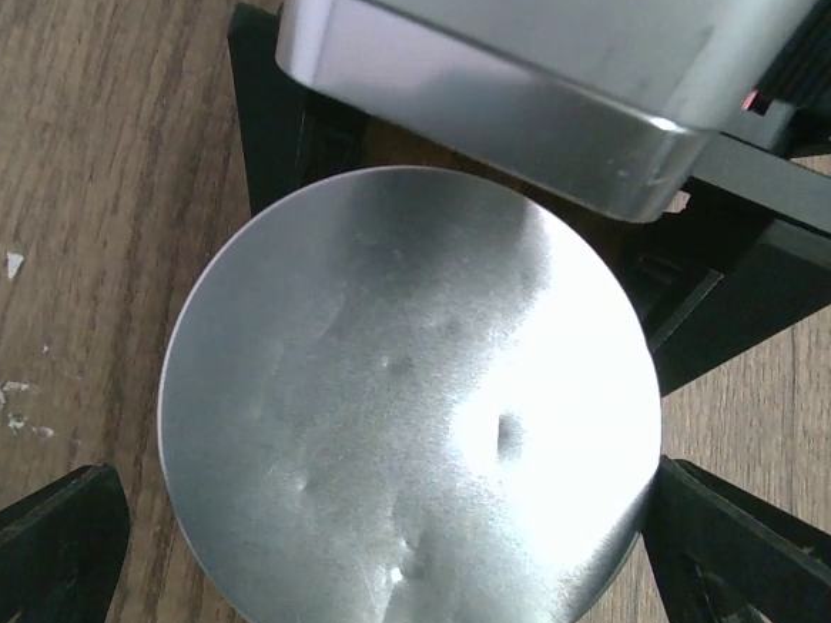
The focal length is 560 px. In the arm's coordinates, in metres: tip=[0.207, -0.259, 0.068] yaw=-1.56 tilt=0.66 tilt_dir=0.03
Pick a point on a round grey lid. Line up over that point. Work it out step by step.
Round grey lid: at (411, 397)
Spot straight below the gripper: (384, 497)
Error right in the image: about 0.004 m
Error up in the image: about 0.017 m
Image right, in the arm's axes = (cos(yaw), sin(yaw)) = (cos(-1.56), sin(-1.56)) = (0.011, -1.000)
Image up, in the arm's axes = (-sin(yaw), cos(yaw)) = (1.000, 0.011)
Move = error right * image right + error up * image up = 0.004 * (0.011, -1.000) + 0.017 * (1.000, 0.011) = (0.017, -0.004) m
Target = tip + move = (0.207, -0.259) + (0.017, -0.004) = (0.224, -0.263) m
Length of the move = sqrt(0.017^2 + (-0.004)^2) = 0.017 m
Lined up already (within 0.02 m)? 0.017 < 0.02, so yes
